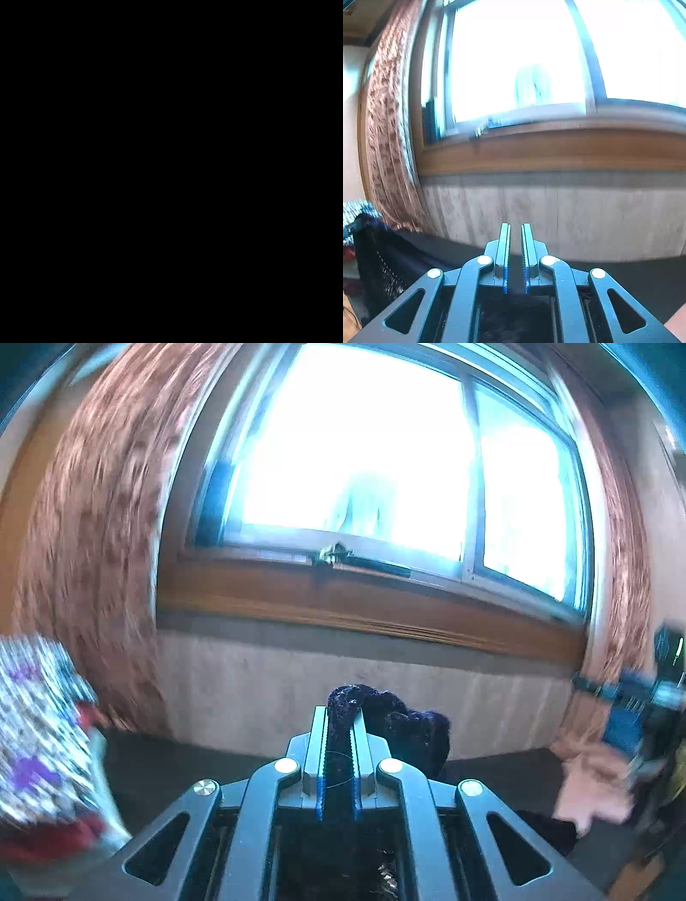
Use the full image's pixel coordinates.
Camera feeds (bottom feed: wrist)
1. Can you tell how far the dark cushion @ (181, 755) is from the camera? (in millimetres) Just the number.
431
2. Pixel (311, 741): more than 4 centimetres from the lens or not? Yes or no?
yes
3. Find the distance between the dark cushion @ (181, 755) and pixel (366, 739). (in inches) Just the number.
19.9
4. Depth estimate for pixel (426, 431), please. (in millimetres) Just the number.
566
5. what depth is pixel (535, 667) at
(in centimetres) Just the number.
67.8
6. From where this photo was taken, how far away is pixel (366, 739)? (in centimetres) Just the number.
10.0
